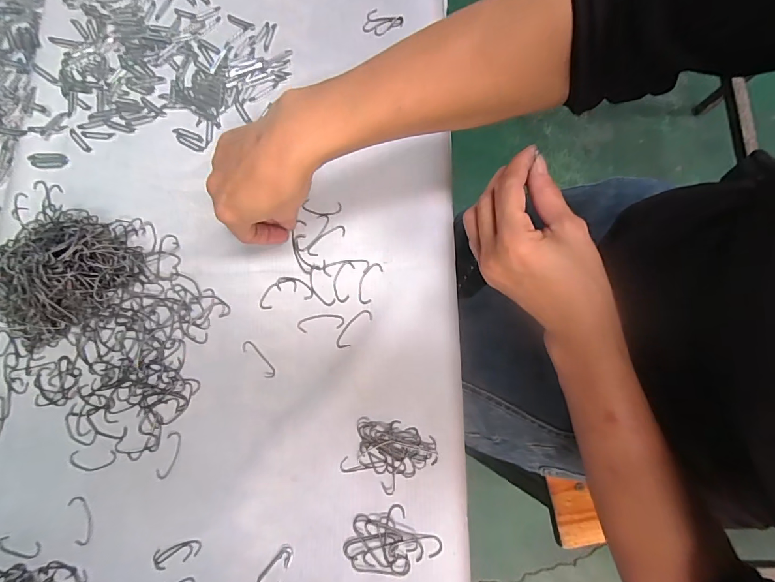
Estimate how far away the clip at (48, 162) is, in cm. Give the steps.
Endpoints: (28, 160), (68, 160)
Actual size ≈ 3.9 cm
Size in pixels = 68 - 28 = 40 px
Focal length ≈ 390 px
Depth = focal length * actual size / size in pixels = 390 * 3.9 / 40 = 38.0 cm
